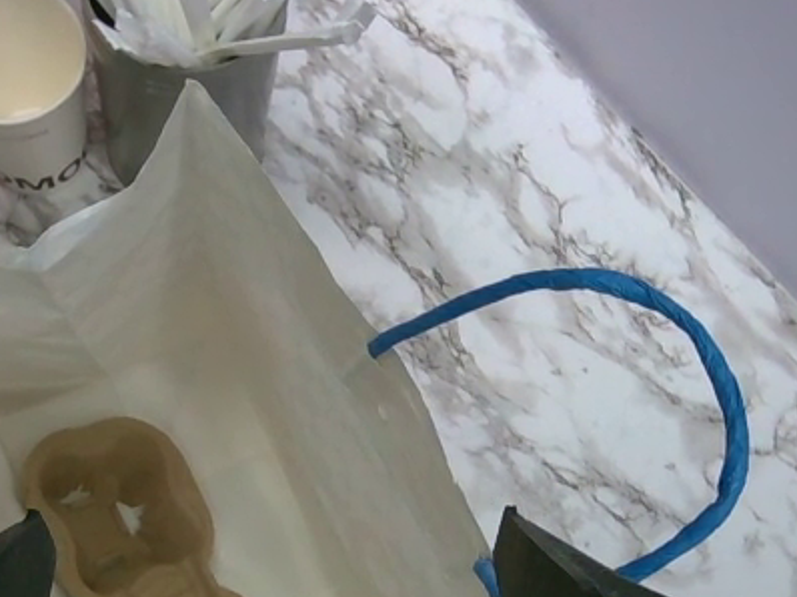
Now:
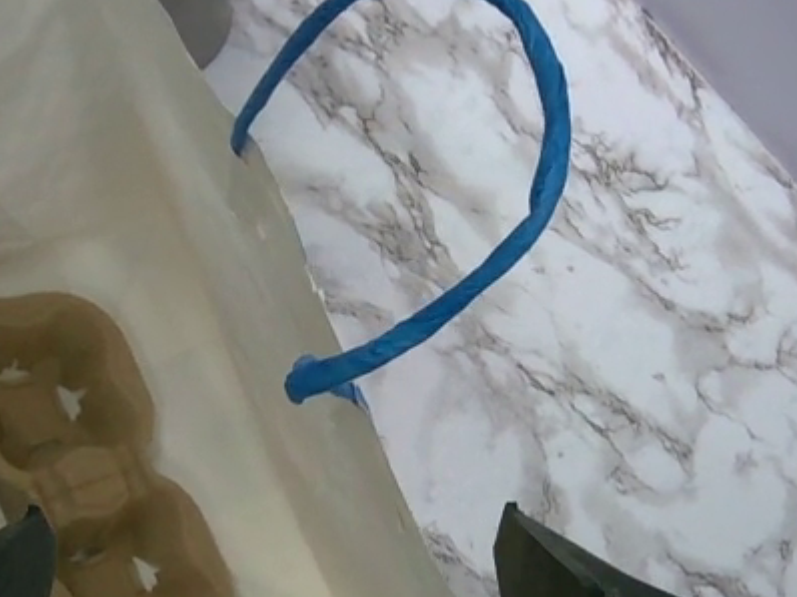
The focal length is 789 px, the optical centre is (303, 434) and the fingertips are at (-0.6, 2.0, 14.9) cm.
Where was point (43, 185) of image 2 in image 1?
[125, 334]
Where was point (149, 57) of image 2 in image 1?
[266, 248]
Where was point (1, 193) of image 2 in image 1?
[94, 347]
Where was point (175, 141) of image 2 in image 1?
[283, 319]
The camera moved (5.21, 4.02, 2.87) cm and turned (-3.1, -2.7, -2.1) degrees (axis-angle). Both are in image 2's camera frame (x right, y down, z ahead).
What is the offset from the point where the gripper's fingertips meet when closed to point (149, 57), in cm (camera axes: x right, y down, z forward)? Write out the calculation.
Match in image 1: (266, 248)
Lens distortion: small
Without the rotation = (266, 248) rotated by (3.1, 2.7, 2.1) degrees = (311, 202)
Shift in x = 311 − 149 = 162 px
Pixels from centre = 311 − 303 = 8 px
Depth = (focal length × move right − pixels from centre × move ahead) ÷ shift = (789 × 5.21 − 8 × 2.87) ÷ 162 = (4110.69 − 22.96) ÷ 162 = 4087.73 ÷ 162 = 25.2 cm
Right of the camera ≈ -5.0 cm
Down from the camera ≈ -12.2 cm
Offset = (right, down, depth) − fingertips = (-5.0, -12.2, 25.2) − (-0.6, 2.0, 14.9) = (-4.4, -14.2, 10.3) cm
Between the fingers? no
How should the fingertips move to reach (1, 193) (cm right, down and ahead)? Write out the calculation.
Match in image 1: (94, 347)
Lens distortion: small
Without the rotation = (94, 347) rotated by (3.1, 2.7, 2.1) degrees = (136, 298)
Shift in x = 136 − 1 = 135 px
Pixels from centre = 136 − 303 = -167 px
Depth = (focal length × move right − pixels from centre × move ahead) ÷ shift = (789 × 5.21 − (-167) × 2.87) ÷ 135 = (4110.69 − (-479.29)) ÷ 135 = 4589.98 ÷ 135 = 34.0 cm
Right of the camera ≈ -13.2 cm
Down from the camera ≈ -10.5 cm
Offset = (right, down, depth) − fingertips = (-13.2, -10.5, 34.0) − (-0.6, 2.0, 14.9) = (-12.6, -12.5, 19.1) cm
Between the fingers? no
